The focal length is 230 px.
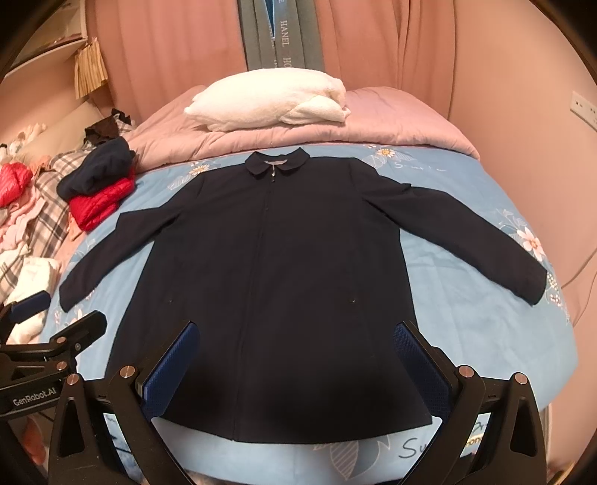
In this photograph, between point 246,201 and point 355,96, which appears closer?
point 246,201

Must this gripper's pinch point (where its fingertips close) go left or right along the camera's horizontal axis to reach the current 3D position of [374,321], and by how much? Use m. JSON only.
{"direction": "right", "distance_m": 0.100}

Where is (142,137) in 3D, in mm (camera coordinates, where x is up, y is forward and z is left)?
(432, 606, 563)

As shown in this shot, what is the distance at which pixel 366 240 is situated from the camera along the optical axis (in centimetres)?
36.3

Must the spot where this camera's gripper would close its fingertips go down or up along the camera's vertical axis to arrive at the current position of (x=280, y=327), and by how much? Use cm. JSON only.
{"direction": "down", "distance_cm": 5.7}

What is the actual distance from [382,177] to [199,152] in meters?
0.498

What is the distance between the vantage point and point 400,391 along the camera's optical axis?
216 mm

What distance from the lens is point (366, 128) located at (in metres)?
0.546

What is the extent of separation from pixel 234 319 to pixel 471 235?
16.88 inches

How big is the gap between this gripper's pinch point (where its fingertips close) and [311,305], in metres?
0.180

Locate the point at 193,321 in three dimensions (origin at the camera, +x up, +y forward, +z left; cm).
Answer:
(-9.7, 30.5, 15.4)

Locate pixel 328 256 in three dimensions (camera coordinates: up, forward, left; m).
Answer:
(0.000, 0.354, -0.048)

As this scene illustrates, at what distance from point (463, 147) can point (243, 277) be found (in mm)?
730

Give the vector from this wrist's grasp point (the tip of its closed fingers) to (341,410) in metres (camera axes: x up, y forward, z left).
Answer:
(-0.140, 0.085, -0.050)

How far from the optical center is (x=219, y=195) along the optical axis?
1.623 ft

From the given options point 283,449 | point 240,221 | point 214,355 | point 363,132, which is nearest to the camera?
point 283,449

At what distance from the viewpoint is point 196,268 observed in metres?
0.370

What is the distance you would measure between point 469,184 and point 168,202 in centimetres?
78.8

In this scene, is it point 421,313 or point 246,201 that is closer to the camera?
point 421,313

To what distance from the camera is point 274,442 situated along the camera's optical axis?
19.5 centimetres

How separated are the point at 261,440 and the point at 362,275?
0.263 metres

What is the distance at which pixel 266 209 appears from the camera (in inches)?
17.44

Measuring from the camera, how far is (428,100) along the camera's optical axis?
0.911m

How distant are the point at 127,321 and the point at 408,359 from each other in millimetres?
420

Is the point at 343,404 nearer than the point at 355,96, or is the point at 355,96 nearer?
the point at 343,404

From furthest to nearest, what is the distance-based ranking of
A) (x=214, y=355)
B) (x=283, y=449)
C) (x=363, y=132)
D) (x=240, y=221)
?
(x=363, y=132)
(x=240, y=221)
(x=214, y=355)
(x=283, y=449)

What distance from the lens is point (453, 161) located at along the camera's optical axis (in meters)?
0.516
